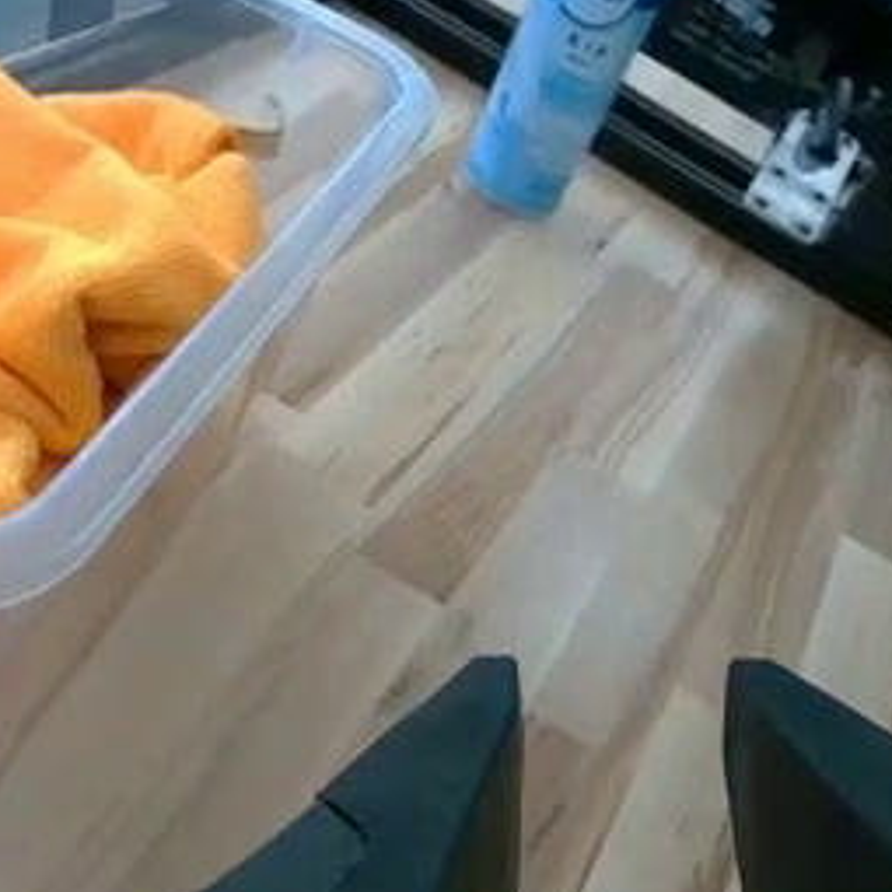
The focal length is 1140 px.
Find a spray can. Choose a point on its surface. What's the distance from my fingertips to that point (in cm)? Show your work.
Where the fingertips would meet: pixel (637, 719), depth: about 11.0 cm
Spray can: pixel (578, 40), depth: about 54.5 cm
Ahead = object depth - fingertip depth = 54.5 - 11.0 = 43.5 cm
Right of the fingertips: about 1.2 cm
Down from the fingertips: about -25.1 cm
Total distance = sqrt(ahead^2 + right^2 + down^2) = sqrt(43.5^2 + 1.2^2 + (-25.1)^2) = 50.2 cm
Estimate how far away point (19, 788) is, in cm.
31.0
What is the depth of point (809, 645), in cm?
47.5
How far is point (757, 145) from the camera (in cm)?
77.3
